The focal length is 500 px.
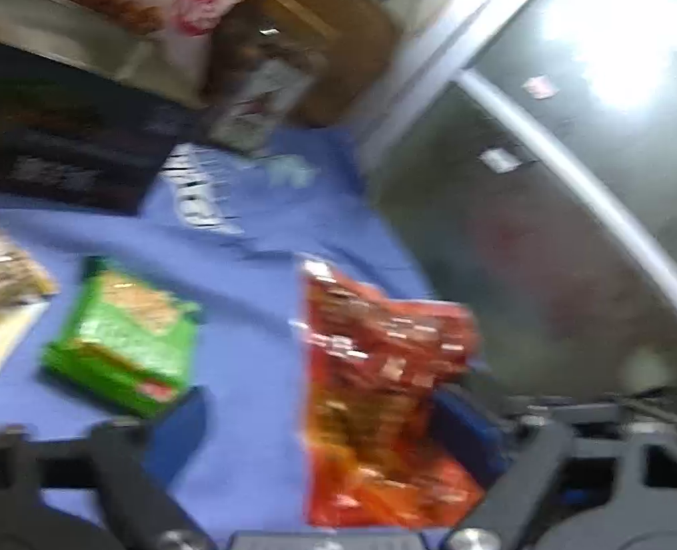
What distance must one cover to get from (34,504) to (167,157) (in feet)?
0.858

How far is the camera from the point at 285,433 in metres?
0.252

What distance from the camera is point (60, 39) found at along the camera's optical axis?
0.278 m

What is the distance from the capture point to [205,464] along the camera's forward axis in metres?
0.199

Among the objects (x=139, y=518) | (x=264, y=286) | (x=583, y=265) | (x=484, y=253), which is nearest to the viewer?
(x=139, y=518)

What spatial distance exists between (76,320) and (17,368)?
3.4 cm

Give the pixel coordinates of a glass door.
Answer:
(650, 221)

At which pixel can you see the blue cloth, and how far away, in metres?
(247, 248), 0.347 metres

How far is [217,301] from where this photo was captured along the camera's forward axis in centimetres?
28.3

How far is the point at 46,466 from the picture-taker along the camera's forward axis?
0.080 metres

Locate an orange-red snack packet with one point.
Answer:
(383, 376)

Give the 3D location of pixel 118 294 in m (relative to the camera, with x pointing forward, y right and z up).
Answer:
(0.213, -0.101, -0.009)

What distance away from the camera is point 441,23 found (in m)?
0.662

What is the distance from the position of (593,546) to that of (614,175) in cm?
61.1

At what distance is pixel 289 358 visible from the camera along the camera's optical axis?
301mm

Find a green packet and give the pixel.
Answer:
[123, 335]

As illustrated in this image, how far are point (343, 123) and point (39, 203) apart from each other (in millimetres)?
549

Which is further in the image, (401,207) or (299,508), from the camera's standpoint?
(401,207)

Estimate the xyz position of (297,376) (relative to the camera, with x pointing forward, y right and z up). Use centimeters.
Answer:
(29.4, -2.4, -6.1)

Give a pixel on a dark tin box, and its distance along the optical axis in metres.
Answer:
[17,120], 0.204 metres

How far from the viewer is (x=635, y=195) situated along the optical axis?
538 mm

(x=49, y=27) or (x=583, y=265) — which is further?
(x=583, y=265)
